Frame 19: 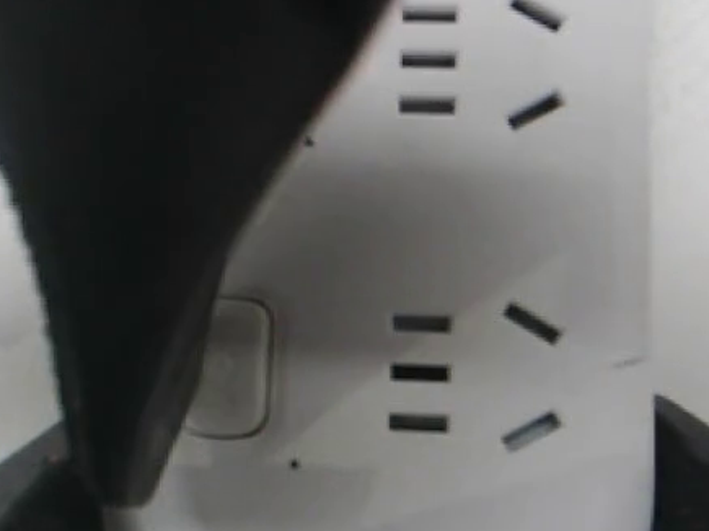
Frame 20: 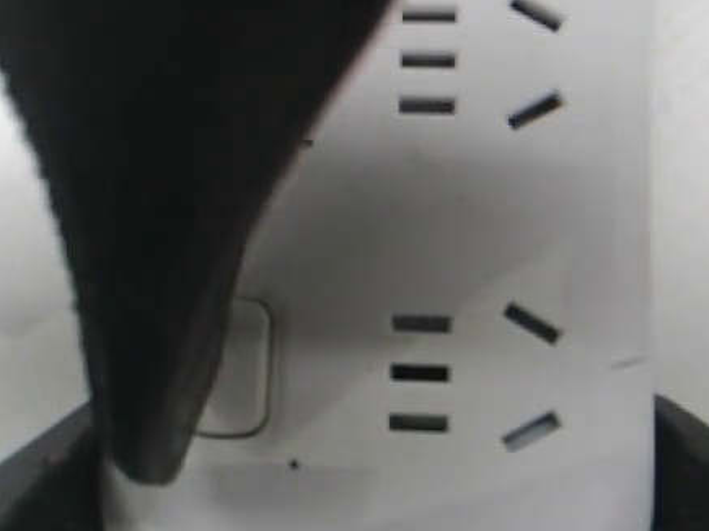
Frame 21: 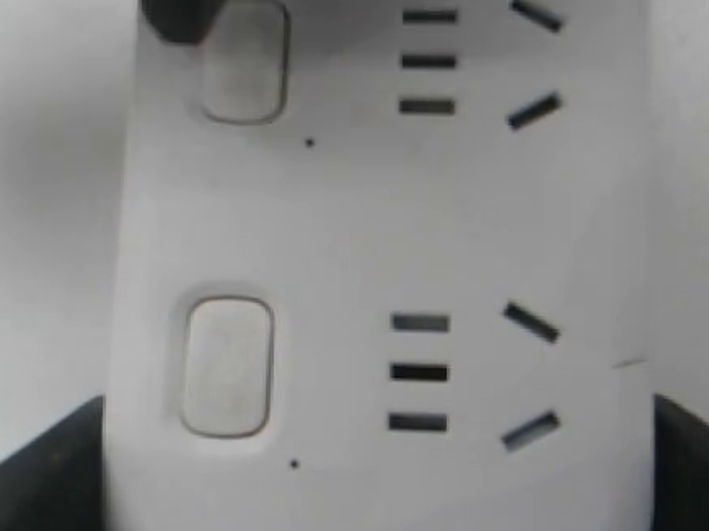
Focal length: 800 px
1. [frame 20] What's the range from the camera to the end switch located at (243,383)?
Approx. 9.8cm
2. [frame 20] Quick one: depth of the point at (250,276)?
Approx. 10.1cm
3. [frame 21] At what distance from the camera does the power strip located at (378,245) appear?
Approx. 10.0cm
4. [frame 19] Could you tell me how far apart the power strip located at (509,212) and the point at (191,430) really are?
Approx. 4.8cm
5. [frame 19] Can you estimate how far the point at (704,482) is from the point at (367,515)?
Approx. 3.8cm
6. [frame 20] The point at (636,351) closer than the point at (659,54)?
Yep
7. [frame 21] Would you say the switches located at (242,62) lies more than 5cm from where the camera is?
Yep
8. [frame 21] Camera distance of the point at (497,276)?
Approx. 9.9cm
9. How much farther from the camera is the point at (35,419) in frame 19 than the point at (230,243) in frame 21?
2.8cm
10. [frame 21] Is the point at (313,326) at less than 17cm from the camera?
Yep
